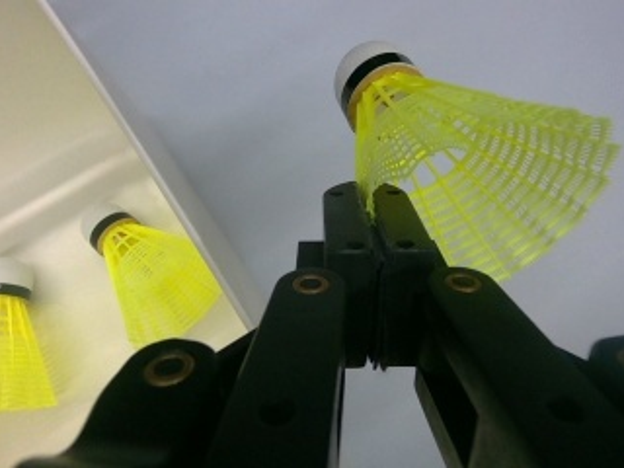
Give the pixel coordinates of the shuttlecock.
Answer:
[463, 166]

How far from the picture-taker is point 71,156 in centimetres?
25.7

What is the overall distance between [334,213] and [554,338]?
0.233m

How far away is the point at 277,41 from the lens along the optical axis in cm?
27.6

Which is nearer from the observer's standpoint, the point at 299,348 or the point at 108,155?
the point at 299,348

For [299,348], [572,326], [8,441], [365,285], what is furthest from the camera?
[572,326]

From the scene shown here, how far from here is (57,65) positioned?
0.724 feet

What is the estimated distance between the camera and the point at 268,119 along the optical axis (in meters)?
0.271

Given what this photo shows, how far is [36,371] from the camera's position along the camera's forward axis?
0.706 feet

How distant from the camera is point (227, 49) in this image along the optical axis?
27.5 cm

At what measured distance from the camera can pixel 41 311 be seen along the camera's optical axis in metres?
0.248

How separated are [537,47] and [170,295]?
0.288m

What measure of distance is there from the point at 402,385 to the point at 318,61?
0.213 metres

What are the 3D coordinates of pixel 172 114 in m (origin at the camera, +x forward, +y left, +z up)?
(0.269, 0.087, 0.075)

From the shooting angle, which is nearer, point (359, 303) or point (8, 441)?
point (359, 303)

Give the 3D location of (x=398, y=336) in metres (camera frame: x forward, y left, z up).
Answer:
(0.087, -0.018, -0.021)

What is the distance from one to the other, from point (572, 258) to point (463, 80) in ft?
0.454

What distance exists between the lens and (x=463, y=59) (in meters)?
0.281
